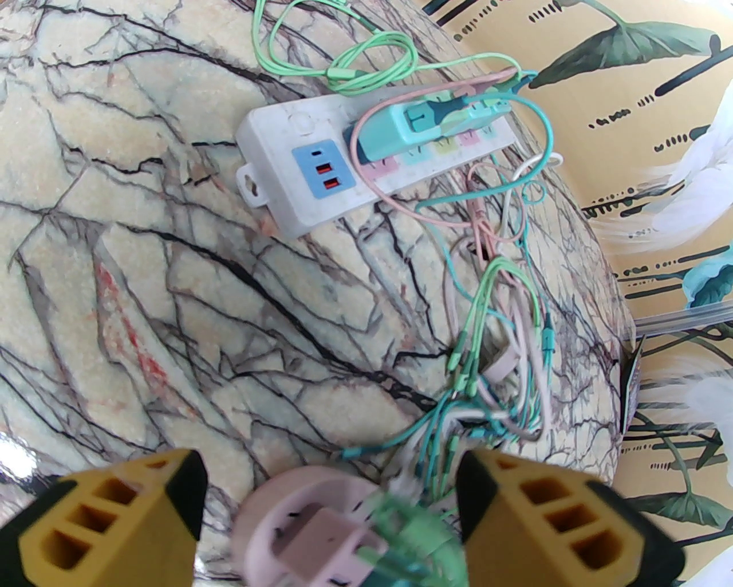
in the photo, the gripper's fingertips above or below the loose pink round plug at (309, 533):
above
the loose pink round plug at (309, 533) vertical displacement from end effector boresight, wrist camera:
down 0.103 m
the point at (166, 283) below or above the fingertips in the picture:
above
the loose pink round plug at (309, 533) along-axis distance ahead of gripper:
0.025 m
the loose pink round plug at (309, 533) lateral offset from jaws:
left 0.007 m
